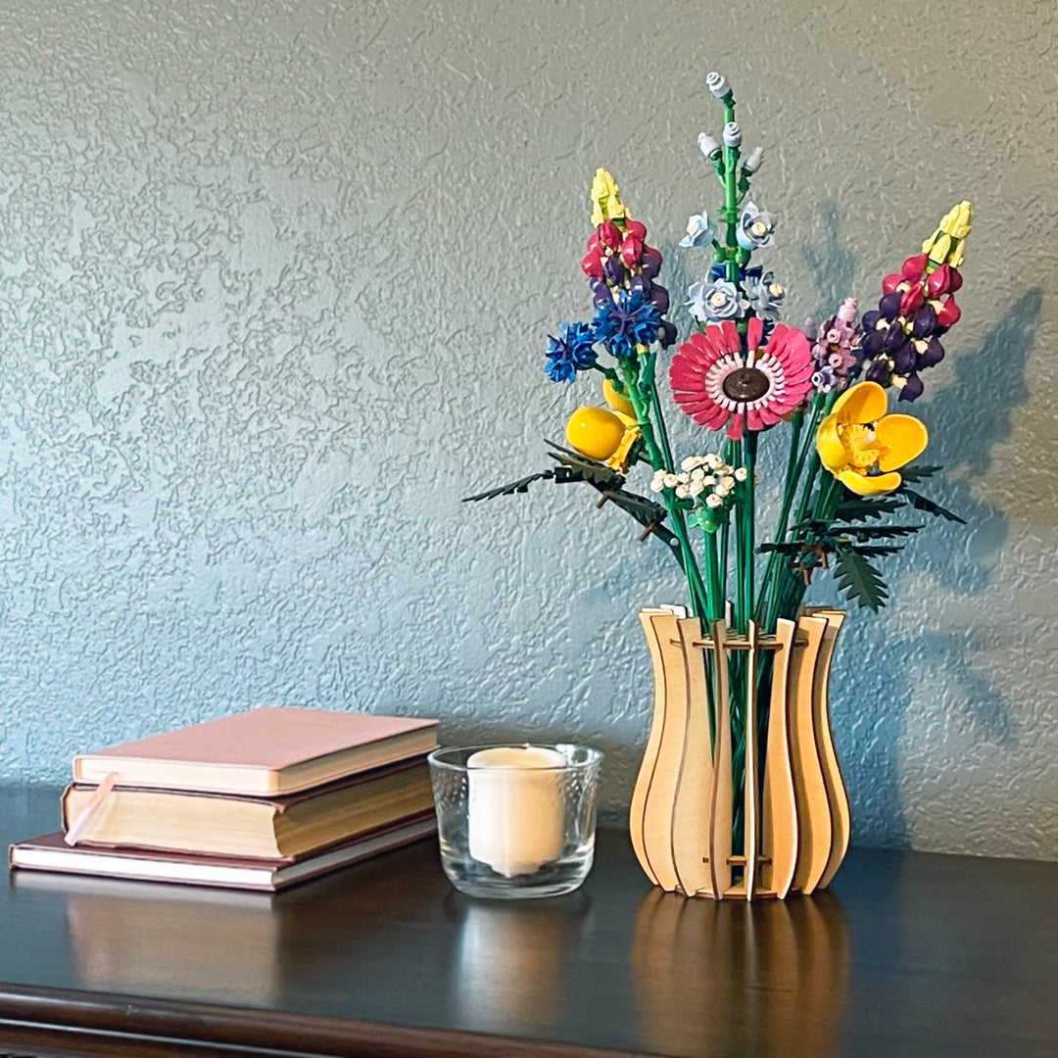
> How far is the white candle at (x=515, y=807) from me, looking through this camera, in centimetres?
About 125.9 centimetres from the camera.
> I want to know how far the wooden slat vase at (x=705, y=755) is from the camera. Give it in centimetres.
125.8 centimetres from the camera.
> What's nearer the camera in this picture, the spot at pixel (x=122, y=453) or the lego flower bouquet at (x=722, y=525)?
Looks like the lego flower bouquet at (x=722, y=525).
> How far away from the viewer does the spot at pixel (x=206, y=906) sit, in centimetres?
About 124.4 centimetres from the camera.
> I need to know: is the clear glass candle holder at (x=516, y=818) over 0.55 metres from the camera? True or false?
true
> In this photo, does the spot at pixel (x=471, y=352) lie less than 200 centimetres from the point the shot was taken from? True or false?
true
